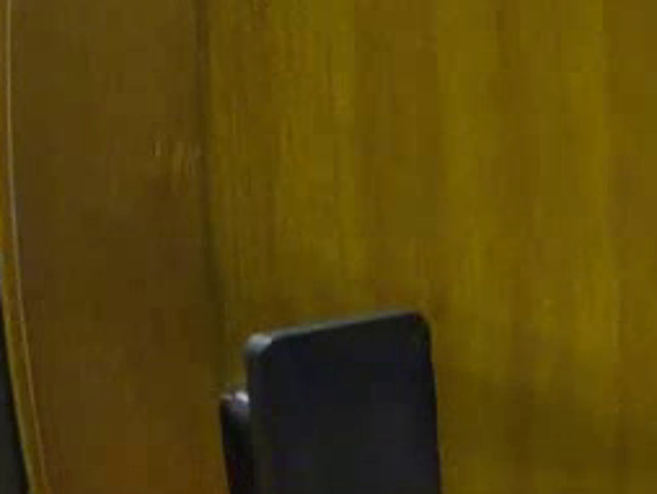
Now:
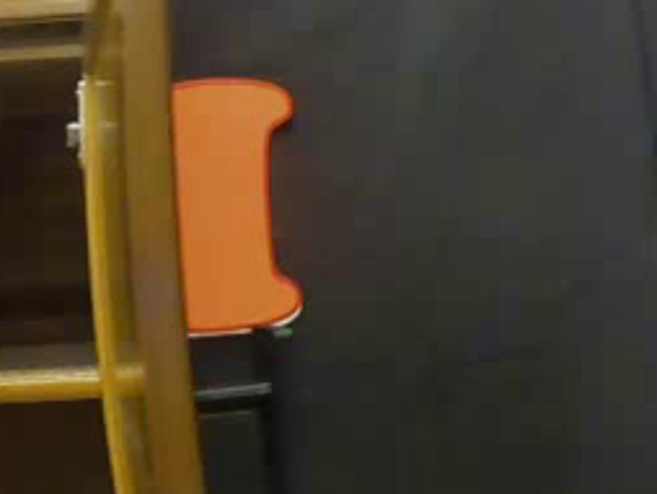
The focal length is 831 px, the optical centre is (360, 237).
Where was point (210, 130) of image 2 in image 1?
out of view
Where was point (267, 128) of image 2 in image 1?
out of view
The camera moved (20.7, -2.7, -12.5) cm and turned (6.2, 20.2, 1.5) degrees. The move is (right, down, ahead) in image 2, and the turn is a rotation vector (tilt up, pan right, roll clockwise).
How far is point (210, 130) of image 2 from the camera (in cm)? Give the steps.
In image 1: out of view, so can't triangulate
Estimated depth ≈ 90.0 cm
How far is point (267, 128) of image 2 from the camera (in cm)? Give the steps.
In image 1: out of view, so can't triangulate
Estimated depth ≈ 92.0 cm
